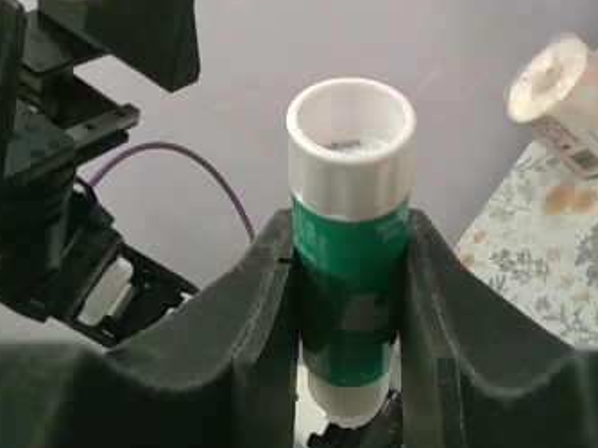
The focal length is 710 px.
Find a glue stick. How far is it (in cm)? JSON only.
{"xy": [350, 124], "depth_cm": 11.1}
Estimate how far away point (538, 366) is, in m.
0.073
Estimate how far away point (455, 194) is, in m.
0.920
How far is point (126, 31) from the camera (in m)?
0.358
